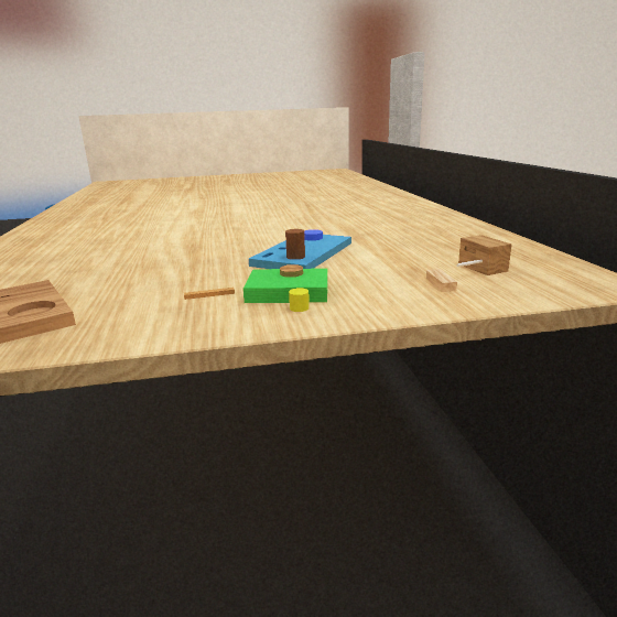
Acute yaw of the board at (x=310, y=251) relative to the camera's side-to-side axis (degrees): 64 deg
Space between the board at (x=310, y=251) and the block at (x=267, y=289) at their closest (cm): 4.3 cm
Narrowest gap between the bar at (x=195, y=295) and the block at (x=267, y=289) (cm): 2.0 cm
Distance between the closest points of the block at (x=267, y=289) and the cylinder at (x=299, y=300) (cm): 0.7 cm
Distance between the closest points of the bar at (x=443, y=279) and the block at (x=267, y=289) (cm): 14.8 cm
